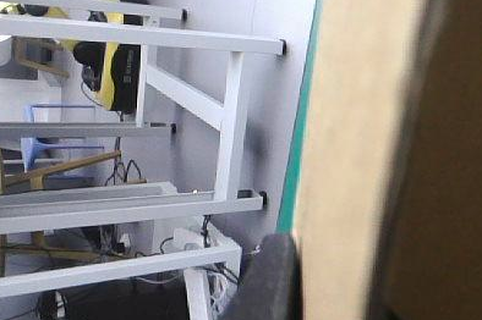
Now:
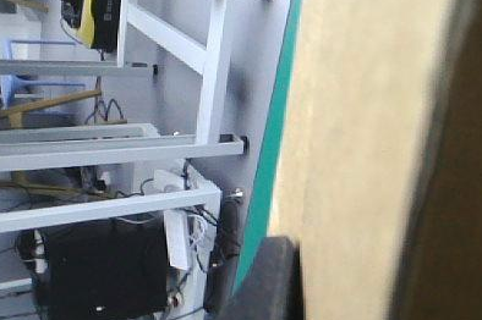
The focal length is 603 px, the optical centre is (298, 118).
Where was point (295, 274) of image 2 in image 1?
on the gripper
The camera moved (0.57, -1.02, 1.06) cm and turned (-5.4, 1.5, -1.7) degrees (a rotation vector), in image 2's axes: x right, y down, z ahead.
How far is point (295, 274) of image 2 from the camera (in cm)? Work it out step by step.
Same point in image 1: it moves with the camera, so can't triangulate
Depth by eye ≈ 9.9 cm
